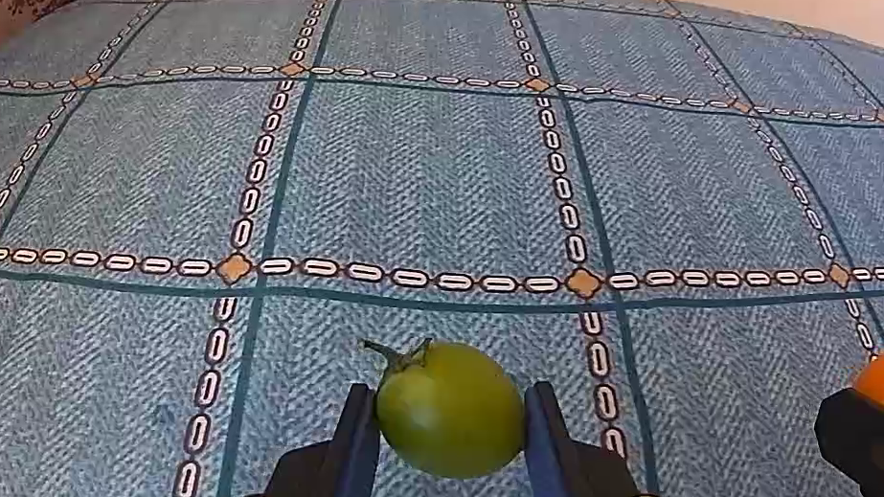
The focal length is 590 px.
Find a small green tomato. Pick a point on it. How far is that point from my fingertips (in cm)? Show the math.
Where the fingertips would meet: at (449, 403), depth ≈ 13.1 cm
Small green tomato: at (448, 411), depth ≈ 10.9 cm
Ahead = object depth − fingertip depth = 10.9 − 13.1 = -2.2 cm
Right of the fingertips ≈ 0.0 cm
Down from the fingertips ≈ -0.4 cm
Straight-line distance = √(ahead² + right² + down²) = √((-2.2)² + 0.0² + (-0.4)²) = 2.2 cm
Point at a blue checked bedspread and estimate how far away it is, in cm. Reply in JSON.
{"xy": [124, 263], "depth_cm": 19.8}
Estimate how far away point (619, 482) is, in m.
0.09
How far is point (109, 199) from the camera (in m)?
0.22
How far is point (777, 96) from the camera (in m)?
0.33
